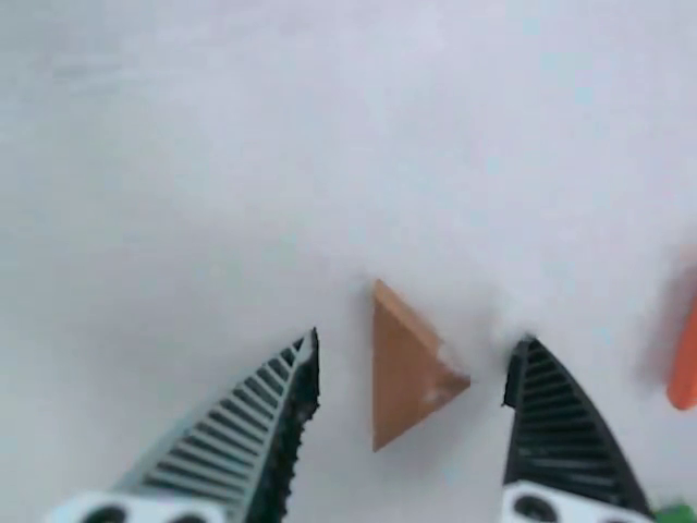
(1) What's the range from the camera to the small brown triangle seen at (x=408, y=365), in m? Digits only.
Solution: 0.127
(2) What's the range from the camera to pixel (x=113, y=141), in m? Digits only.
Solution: 0.128
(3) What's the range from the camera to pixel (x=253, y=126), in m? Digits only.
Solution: 0.119
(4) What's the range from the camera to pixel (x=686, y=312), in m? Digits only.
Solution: 0.112
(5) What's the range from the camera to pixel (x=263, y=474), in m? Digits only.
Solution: 0.084
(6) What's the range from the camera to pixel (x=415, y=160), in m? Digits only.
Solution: 0.113
